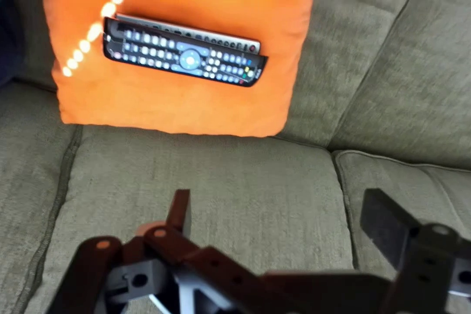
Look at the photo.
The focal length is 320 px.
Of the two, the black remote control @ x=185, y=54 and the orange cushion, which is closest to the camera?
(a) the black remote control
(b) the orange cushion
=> a
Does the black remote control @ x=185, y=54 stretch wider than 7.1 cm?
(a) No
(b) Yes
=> a
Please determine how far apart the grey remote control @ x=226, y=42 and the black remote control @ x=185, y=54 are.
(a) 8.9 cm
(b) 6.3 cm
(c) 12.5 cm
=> b
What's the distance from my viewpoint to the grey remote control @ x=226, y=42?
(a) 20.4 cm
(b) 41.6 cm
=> b
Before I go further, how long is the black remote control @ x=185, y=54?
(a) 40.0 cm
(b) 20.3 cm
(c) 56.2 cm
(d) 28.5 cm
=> b
